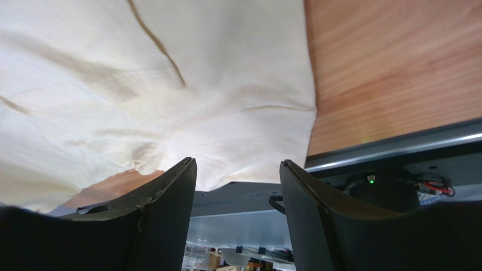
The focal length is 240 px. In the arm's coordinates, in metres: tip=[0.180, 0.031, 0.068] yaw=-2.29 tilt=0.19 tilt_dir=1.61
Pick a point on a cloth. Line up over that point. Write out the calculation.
Cloth: at (148, 82)
Spot straight below the gripper: (248, 91)
Offset right in the picture ≈ -0.077 m
Offset up in the picture ≈ 0.000 m
Picture right, in the arm's axes = (cos(yaw), sin(yaw)) = (cos(-2.29), sin(-2.29)) = (-0.659, -0.752)
Picture up, in the arm's axes = (-sin(yaw), cos(yaw)) = (0.752, -0.659)
Move = offset right × picture right + offset up × picture up = -0.077 × (-0.659, -0.752) + 0.000 × (0.752, -0.659) = (0.051, 0.058) m
Target = tip + move = (0.180, 0.031) + (0.051, 0.058) = (0.231, 0.089) m
Distance to move = √(0.051² + 0.058²) = 0.077 m
Lined up before moving (within 0.02 m)? 0.077 ≥ 0.02, so no
